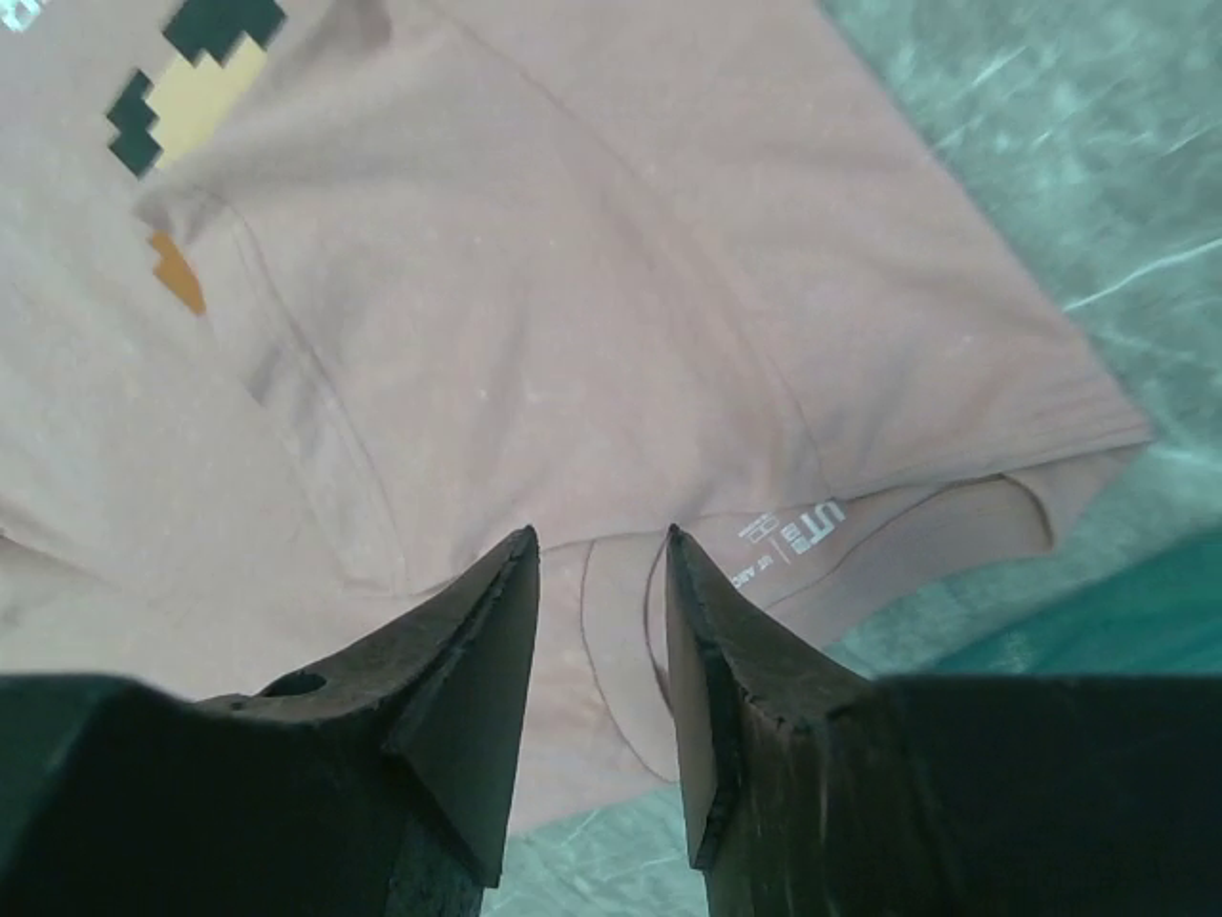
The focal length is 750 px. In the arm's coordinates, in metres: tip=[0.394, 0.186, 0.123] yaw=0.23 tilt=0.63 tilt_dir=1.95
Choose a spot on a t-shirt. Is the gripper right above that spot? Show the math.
T-shirt: pixel (592, 272)
Where the gripper would land: (649, 426)
Error right in the image ~ -0.019 m
Error up in the image ~ 0.051 m
Image right, in the arm's axes = (cos(yaw), sin(yaw)) = (cos(0.23), sin(0.23)) = (0.974, 0.228)
Image up, in the arm's axes = (-sin(yaw), cos(yaw)) = (-0.228, 0.974)
Move = error right * image right + error up * image up = -0.019 * (0.974, 0.228) + 0.051 * (-0.228, 0.974) = (-0.030, 0.045) m
Target = tip + move = (0.394, 0.186) + (-0.030, 0.045) = (0.364, 0.231) m
Length of the move = sqrt((-0.030)**2 + 0.045**2) = 0.054 m
Lined up (within 0.02 m)? 0.054 >= 0.02, so no
